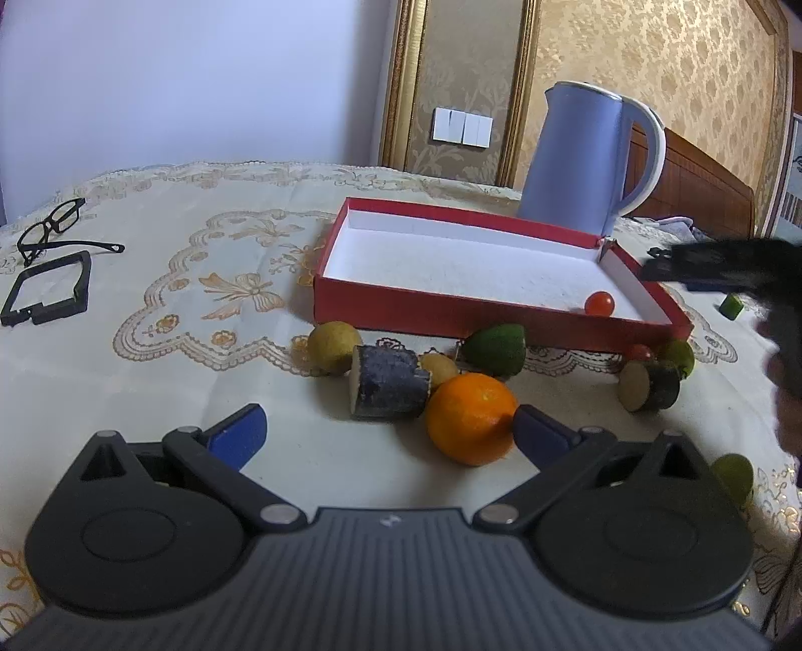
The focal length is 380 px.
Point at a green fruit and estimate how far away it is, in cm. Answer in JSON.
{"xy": [496, 346], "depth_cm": 20.9}
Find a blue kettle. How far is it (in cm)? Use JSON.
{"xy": [587, 155], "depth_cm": 41.4}
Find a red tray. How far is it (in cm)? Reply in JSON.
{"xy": [451, 313], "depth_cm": 23.2}
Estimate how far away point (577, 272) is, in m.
0.372
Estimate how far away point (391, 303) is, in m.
0.228
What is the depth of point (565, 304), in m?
0.310
